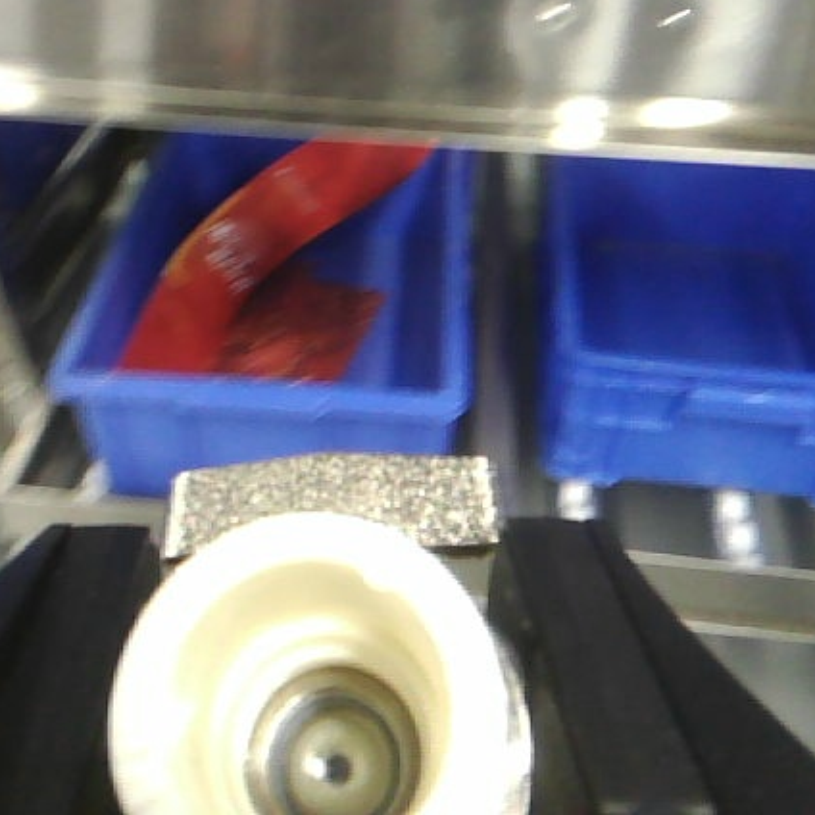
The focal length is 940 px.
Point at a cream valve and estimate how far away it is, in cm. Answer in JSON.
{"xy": [323, 669], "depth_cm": 10.8}
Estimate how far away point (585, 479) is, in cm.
95.1
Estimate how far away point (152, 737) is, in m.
0.09
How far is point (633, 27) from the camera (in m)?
0.48
